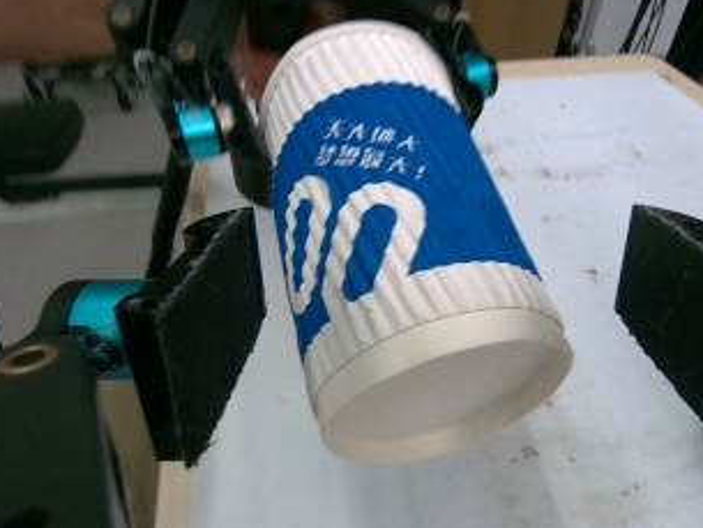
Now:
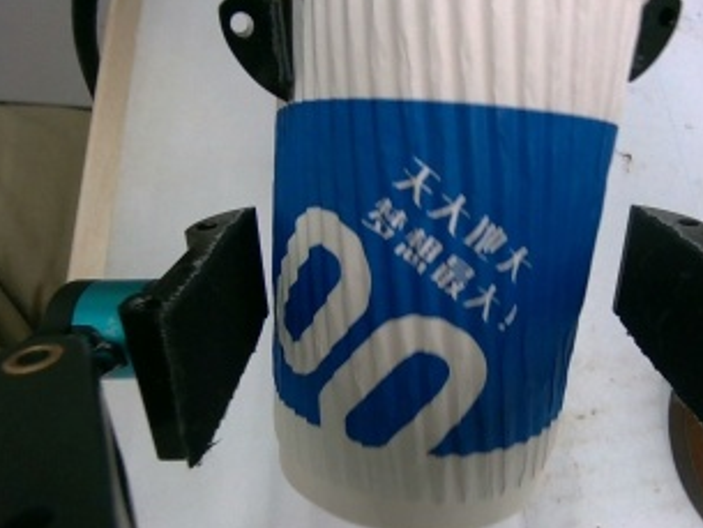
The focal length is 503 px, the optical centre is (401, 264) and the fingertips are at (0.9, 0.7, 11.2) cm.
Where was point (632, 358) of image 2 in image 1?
[657, 429]
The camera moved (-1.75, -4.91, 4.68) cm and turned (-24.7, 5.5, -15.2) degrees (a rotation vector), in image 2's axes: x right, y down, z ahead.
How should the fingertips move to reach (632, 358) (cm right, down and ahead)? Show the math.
Same point in image 1: (657, 429)
Lens distortion: small
With the camera's turn undone = (657, 429) rotated by (24.7, -5.5, 15.2) degrees = (566, 255)
Shift in y = 255 - 358 = -103 px
Pixels from centre = 255 - 264 = -9 px
Depth = (focal length * move down - pixels from centre * move ahead) / shift = (503 * (-4.91) - (-9) * 4.68) / (-103) = (-2469.73 - (-42.12)) / (-103) = -2427.61 / (-103) = 23.6 cm
Right of the camera = (x - centre x) * depth / focal length = (632 - 401) * 23.6 / 503 = 10.8 cm
Down from the camera = (y - centre y) * depth / focal length = (358 - 264) * 23.6 / 503 = 4.4 cm
Offset = (right, down, depth) - fingertips = (10.8, 4.4, 23.6) - (0.9, 0.7, 11.2) = (9.9, 3.7, 12.4) cm
Is that point where the fingertips would close? no
